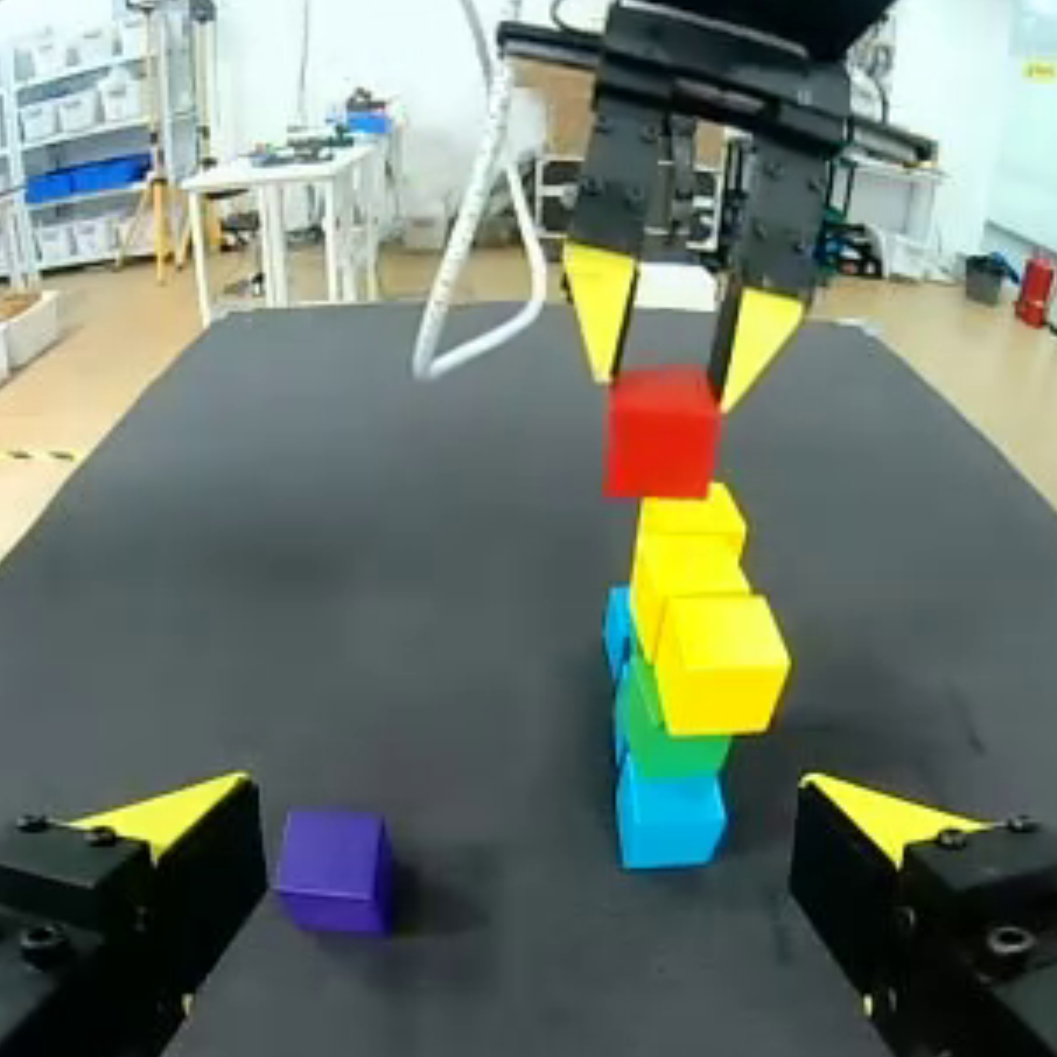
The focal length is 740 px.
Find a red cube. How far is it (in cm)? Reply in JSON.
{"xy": [659, 404], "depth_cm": 20.2}
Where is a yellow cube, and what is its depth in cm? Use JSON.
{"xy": [722, 659], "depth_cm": 19.3}
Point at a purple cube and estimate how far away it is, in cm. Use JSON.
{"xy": [334, 876], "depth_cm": 19.1}
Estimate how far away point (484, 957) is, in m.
0.201
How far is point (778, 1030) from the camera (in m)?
0.179
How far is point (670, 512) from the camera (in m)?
0.252
